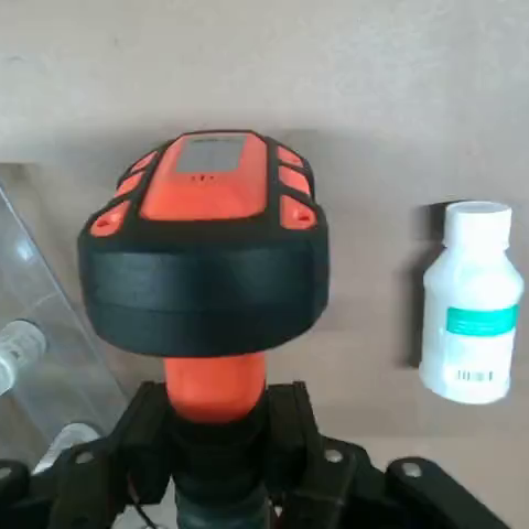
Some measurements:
how long is the white bottle
Spell it out. -> ten centimetres
Order the barcode scanner and the white bottle by distance to the camera: which is closest? -> the barcode scanner
